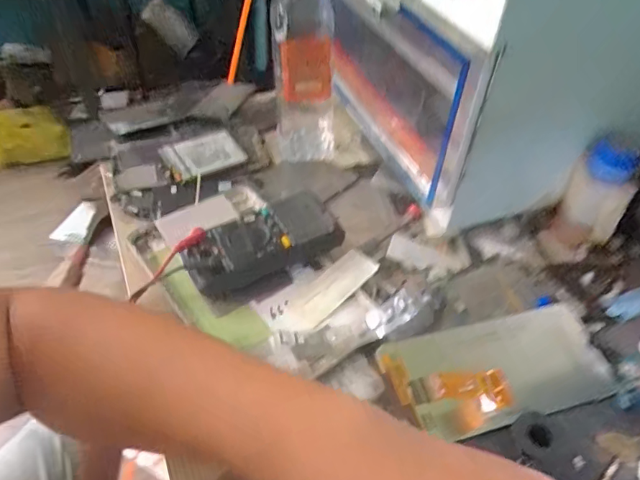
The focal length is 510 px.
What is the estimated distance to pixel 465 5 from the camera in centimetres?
34.9

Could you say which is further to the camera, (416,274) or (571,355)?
(416,274)

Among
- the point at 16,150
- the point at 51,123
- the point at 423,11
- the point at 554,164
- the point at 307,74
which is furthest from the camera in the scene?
the point at 16,150

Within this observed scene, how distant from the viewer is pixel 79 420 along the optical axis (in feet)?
1.013

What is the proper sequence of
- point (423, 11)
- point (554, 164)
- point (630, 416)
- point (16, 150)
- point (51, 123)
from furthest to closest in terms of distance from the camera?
point (16, 150) > point (51, 123) > point (554, 164) > point (423, 11) > point (630, 416)

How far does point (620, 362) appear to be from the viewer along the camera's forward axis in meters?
0.360

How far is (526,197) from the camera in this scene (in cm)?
45.3

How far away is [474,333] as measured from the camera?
1.176ft

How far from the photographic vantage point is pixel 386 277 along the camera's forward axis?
44.7cm

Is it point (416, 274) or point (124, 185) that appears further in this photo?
point (124, 185)

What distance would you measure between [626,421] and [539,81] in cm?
24.1

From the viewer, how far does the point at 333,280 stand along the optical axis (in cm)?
40.9

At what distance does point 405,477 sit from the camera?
238mm

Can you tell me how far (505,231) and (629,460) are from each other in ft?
0.721

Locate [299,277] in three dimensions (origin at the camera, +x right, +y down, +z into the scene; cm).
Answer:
(-1.7, 3.1, 41.5)

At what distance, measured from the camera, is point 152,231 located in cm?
45.2

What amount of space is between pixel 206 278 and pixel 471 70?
0.799 feet

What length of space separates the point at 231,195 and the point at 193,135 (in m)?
0.112

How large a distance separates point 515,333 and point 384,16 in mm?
263

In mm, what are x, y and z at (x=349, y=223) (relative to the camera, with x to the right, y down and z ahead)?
(28, -16, 479)

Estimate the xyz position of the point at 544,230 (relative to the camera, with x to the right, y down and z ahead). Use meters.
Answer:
(0.217, -0.009, 0.492)

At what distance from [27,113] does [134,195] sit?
1.477 metres

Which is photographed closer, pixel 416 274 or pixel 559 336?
pixel 559 336
